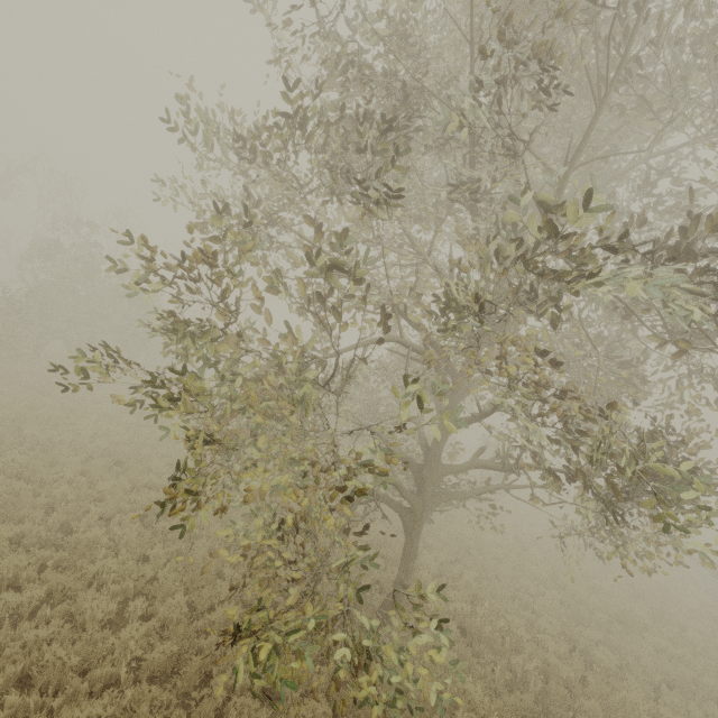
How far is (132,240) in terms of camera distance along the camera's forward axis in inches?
178

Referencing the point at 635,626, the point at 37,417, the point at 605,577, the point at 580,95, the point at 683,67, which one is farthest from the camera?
the point at 605,577

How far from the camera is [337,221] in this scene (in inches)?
280

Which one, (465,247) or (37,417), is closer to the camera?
(465,247)

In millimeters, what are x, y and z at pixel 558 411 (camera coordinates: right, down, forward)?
(2388, 626, 4305)

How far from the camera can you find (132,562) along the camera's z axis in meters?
8.34

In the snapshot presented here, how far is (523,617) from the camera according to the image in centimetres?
1124

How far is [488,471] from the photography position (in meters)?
21.0

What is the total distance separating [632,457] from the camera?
4.26 meters

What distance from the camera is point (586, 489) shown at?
5965 mm

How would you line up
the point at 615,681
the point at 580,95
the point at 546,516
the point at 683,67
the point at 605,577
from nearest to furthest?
the point at 683,67
the point at 580,95
the point at 615,681
the point at 605,577
the point at 546,516

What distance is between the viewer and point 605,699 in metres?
8.59

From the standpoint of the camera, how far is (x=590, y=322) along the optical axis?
31.2 ft

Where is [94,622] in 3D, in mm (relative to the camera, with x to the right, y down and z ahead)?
(-4784, 4763, 6500)

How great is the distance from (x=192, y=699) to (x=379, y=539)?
7.54m

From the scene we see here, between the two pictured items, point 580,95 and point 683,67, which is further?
point 580,95

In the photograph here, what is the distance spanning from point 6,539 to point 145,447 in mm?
5786

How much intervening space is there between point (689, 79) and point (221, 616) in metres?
11.7

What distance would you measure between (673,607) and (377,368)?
16.1 meters

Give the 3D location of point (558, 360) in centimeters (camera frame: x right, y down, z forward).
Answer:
(269, 2, 485)

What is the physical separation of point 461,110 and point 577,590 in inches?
666

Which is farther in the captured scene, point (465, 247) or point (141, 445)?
point (141, 445)

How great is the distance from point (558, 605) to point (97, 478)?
15466 mm
